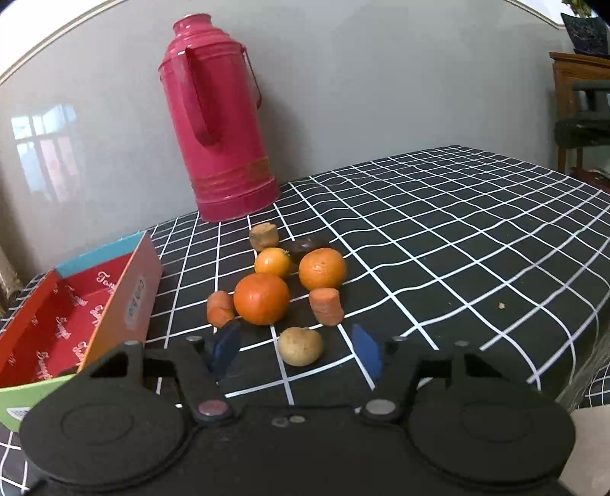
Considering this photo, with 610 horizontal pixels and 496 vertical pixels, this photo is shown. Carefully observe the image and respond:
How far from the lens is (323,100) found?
1.708 feet

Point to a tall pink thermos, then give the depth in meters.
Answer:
(217, 118), 0.362 meters

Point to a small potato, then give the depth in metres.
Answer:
[300,345], 0.161 metres

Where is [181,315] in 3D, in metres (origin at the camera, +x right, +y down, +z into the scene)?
(-0.110, 0.052, 0.246)

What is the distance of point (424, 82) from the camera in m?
0.54

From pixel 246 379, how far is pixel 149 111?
53.1 centimetres

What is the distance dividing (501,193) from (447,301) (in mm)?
261

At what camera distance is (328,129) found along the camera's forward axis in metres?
0.55

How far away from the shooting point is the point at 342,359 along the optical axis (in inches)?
6.59

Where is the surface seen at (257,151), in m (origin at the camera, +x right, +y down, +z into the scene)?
(-0.065, -0.171, 0.423)

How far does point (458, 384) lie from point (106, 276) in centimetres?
38.7

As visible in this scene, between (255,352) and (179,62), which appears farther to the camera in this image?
(179,62)

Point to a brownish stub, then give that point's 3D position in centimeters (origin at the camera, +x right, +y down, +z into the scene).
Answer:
(264, 235), at (-3.8, -2.6, 31.1)

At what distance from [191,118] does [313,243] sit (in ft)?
0.83

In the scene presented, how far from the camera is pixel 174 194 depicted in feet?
1.74

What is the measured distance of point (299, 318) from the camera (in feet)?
0.69

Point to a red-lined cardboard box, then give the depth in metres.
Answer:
(126,290), 0.207 metres

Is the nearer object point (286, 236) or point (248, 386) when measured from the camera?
point (248, 386)

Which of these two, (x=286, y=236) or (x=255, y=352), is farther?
(x=286, y=236)

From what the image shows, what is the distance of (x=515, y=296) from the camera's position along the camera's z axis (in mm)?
167

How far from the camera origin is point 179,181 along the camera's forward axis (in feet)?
1.71

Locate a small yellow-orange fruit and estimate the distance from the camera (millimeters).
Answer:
(272, 262), 242 millimeters
